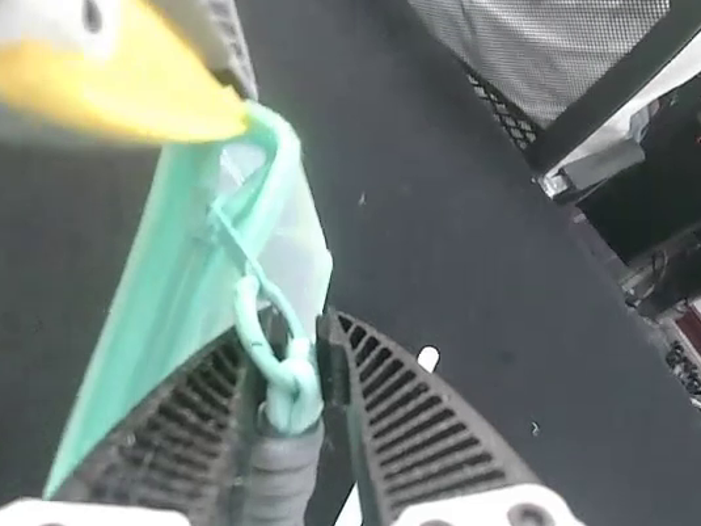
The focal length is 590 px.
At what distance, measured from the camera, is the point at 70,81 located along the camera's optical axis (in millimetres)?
79

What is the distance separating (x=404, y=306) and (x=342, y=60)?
21.6 centimetres

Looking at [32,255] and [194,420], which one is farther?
[32,255]

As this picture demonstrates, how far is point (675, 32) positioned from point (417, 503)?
56.7 cm

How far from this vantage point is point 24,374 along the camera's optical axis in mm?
284

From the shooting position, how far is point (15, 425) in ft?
0.90

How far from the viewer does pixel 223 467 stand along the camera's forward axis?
0.292 feet

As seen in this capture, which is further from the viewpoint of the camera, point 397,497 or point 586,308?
point 586,308

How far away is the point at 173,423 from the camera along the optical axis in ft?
0.32

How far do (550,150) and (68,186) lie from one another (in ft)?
1.74

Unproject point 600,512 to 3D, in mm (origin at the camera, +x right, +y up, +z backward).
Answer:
(159, -158, -387)

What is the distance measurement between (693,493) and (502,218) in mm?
237

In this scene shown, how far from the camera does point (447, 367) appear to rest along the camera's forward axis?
386 mm

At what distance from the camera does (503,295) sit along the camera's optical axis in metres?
0.44

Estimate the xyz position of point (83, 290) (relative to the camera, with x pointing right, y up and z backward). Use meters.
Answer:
(-0.140, -0.014, -0.312)

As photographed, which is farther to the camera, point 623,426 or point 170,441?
point 623,426

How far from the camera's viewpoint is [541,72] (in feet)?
2.19
